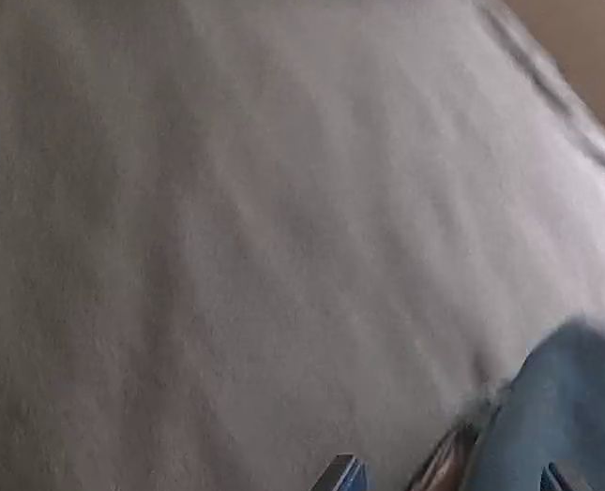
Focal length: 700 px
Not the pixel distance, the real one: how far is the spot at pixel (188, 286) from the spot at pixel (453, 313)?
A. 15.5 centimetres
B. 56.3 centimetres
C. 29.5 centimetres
A
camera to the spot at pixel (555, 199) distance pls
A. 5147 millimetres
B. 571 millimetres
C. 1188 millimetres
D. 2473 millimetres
B
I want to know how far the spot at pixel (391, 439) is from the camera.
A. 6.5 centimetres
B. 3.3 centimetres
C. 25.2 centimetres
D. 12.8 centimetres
C
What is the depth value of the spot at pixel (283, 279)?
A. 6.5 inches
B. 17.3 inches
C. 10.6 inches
C
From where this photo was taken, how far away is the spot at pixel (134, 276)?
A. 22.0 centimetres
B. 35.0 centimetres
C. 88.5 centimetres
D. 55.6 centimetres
A
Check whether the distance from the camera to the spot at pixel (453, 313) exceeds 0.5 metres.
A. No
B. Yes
A
